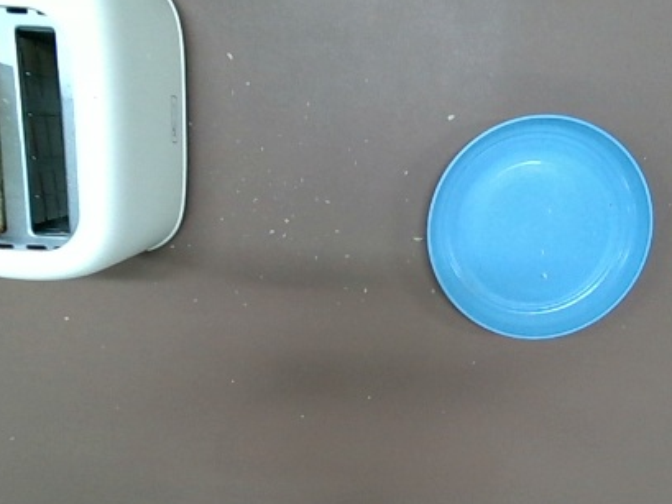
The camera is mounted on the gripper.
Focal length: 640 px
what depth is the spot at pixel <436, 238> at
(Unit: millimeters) 557
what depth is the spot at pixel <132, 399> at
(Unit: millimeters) 630
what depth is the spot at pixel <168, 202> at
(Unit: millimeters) 537
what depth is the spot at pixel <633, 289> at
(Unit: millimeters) 572
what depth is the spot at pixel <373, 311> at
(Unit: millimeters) 595
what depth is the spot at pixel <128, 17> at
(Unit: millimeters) 447
